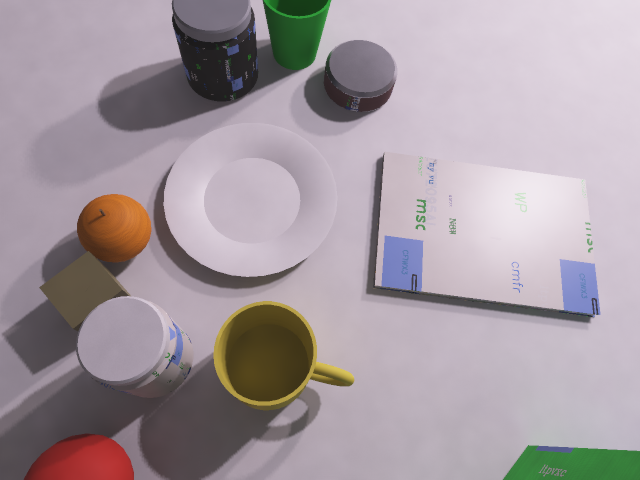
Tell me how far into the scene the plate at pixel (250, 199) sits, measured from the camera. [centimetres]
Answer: about 51.3 cm
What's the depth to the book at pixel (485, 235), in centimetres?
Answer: about 51.1 cm
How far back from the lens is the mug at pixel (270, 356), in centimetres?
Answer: about 45.3 cm
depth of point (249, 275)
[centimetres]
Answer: about 47.1 cm
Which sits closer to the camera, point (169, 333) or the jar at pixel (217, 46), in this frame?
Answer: point (169, 333)
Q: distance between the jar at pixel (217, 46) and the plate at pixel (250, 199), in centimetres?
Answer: about 15.8 cm
